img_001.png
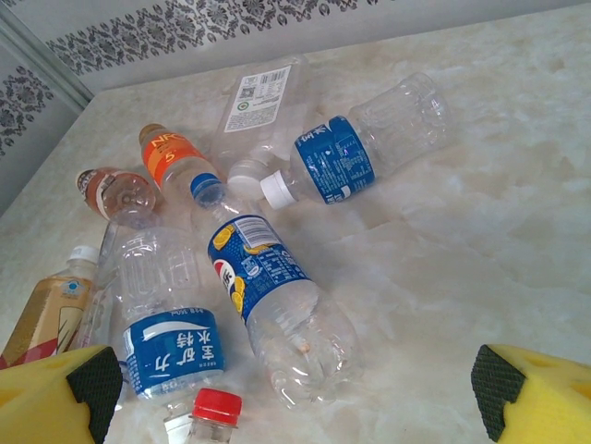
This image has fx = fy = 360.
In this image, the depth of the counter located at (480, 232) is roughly 0.261m.
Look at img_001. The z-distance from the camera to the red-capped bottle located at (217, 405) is 0.222m.
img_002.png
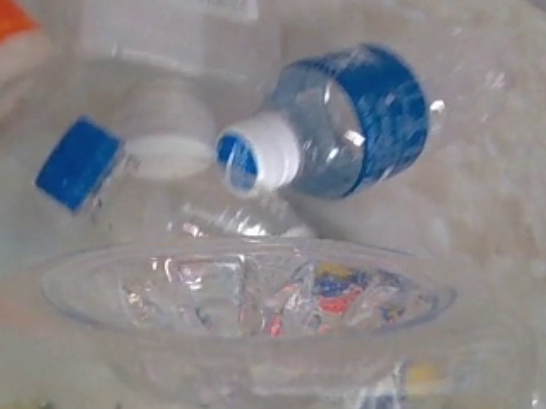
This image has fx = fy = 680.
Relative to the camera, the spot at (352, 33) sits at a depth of 0.387m.
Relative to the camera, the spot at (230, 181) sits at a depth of 0.260m.
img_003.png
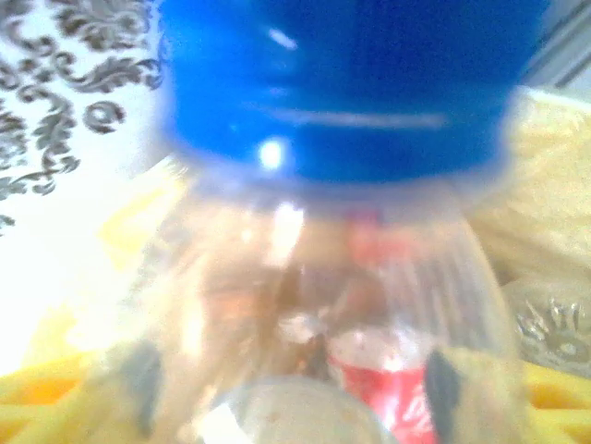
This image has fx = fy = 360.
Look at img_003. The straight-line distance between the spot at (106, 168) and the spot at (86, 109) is 0.031m.
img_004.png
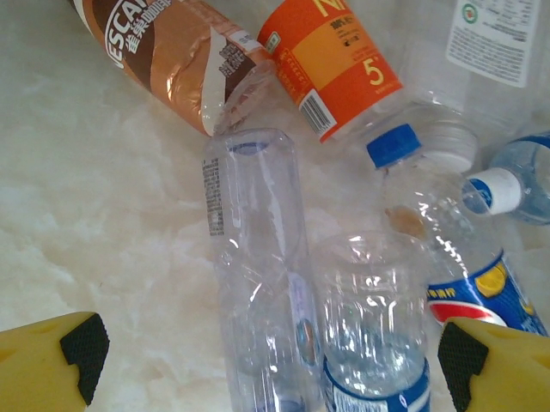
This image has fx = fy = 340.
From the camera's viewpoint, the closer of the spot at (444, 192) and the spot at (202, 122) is the spot at (202, 122).
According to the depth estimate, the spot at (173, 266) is 0.216m from the camera.
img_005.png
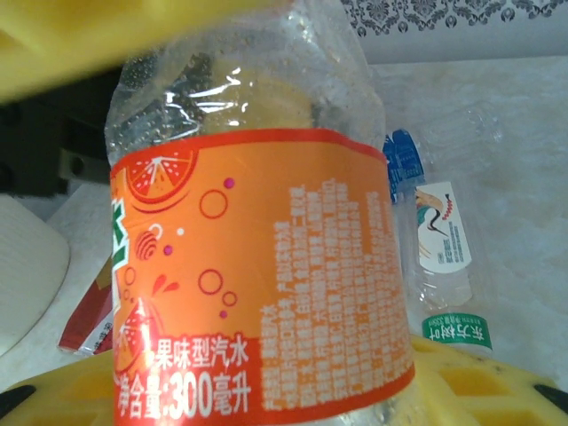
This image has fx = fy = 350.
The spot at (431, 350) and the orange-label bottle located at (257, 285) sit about 0.052m from each other.
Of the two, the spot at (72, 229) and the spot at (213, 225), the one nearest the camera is the spot at (213, 225).
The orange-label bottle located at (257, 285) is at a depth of 0.048m.
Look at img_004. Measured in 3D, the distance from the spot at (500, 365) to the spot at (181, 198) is 0.187m.
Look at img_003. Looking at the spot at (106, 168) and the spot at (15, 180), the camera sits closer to the spot at (15, 180).
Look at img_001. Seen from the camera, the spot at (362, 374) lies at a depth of 0.241m.
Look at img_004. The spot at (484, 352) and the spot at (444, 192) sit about 0.170m from each other.
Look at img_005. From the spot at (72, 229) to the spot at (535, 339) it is 0.617m.
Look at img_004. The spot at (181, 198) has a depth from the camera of 0.220m.
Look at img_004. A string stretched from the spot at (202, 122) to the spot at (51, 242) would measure 0.119m.
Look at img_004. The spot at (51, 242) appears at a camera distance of 0.203m.
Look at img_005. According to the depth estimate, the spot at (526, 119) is 0.344m from the camera.
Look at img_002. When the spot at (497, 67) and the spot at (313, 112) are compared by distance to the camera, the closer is the spot at (313, 112).
